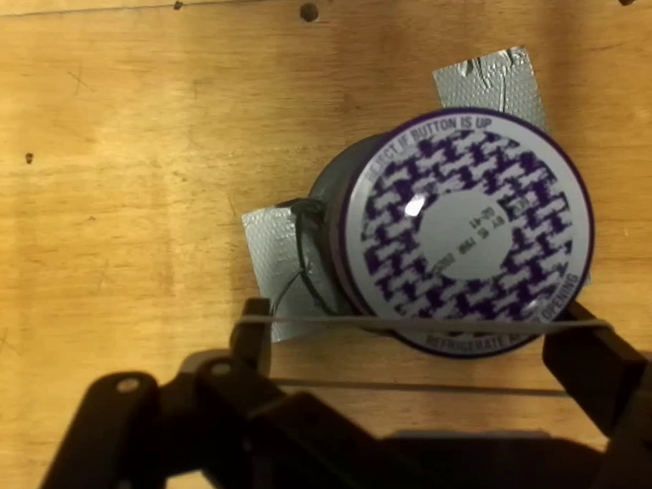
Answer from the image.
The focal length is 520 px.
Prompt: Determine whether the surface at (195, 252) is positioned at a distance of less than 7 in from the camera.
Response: no

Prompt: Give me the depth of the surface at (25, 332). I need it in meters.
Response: 0.278 m

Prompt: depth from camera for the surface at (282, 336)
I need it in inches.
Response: 10.8 in

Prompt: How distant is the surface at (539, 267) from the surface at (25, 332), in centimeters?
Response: 26.3 cm

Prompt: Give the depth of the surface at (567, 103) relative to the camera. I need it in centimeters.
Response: 26.9 cm

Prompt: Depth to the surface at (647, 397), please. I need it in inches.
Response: 3.9 in

